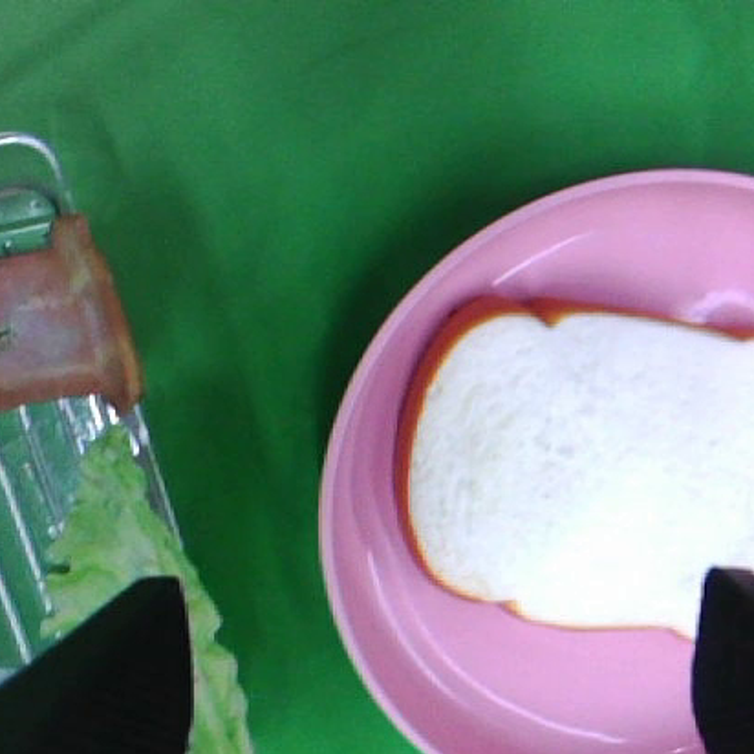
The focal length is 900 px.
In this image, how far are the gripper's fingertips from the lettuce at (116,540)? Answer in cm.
Looks like 17.3 cm.

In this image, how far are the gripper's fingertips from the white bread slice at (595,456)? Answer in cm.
Looks like 15.7 cm.

